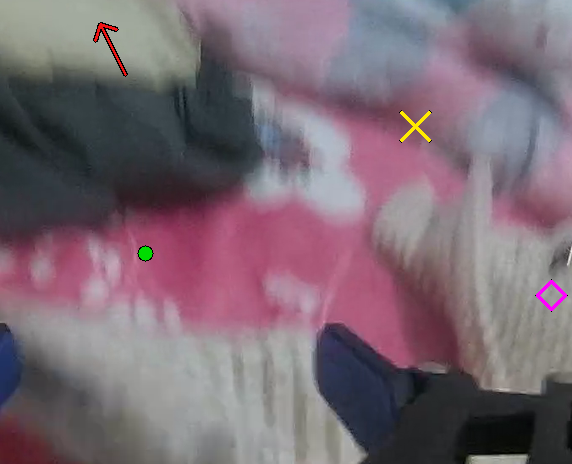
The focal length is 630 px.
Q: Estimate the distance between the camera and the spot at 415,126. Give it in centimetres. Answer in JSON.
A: {"value_cm": 81.4}
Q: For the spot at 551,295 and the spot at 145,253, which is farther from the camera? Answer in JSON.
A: {"value": "spot at 551,295"}
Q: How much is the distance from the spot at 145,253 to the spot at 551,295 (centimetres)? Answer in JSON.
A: {"value_cm": 28.3}
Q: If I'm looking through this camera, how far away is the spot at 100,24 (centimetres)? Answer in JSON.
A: {"value_cm": 47.4}
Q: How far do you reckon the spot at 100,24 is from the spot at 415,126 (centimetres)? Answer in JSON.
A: {"value_cm": 47.2}
